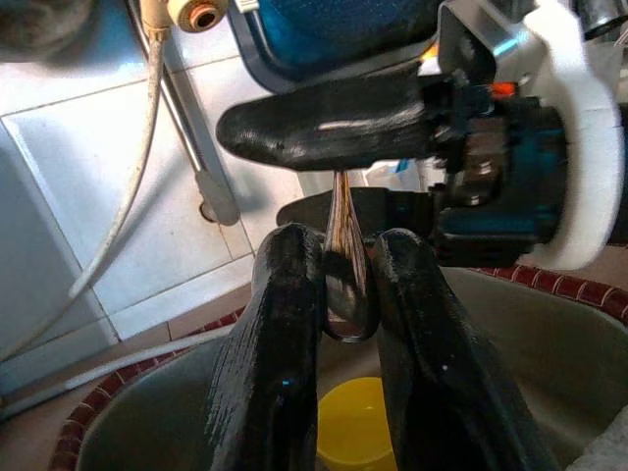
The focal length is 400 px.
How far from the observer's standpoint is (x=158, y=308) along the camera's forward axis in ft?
1.620

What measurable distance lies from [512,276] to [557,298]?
47 millimetres

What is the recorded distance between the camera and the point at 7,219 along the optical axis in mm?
417

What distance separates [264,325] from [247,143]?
6.0cm

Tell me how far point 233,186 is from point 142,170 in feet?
0.397

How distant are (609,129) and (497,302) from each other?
34.2cm

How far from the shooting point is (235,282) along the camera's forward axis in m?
0.534

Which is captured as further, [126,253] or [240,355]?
[126,253]

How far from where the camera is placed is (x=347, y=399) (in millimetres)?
428

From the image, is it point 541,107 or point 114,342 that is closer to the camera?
point 541,107

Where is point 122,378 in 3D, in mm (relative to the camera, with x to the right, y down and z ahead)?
(-199, 148, 404)

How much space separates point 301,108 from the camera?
0.332ft

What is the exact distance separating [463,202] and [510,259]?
25 mm

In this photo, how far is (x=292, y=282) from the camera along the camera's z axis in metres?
0.074

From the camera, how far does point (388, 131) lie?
10.0cm

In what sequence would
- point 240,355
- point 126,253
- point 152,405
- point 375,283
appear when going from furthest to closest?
point 126,253 → point 152,405 → point 375,283 → point 240,355

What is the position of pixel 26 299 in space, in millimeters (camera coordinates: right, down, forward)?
(-317, 72, 431)

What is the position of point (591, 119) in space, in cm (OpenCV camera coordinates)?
(6.9, -2.9, 9.7)

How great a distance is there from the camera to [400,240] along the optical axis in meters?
0.089

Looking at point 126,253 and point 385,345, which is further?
point 126,253

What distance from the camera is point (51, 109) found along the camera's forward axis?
423 millimetres

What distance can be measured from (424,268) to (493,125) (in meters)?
0.051

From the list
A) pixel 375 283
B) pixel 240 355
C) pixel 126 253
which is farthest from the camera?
pixel 126 253
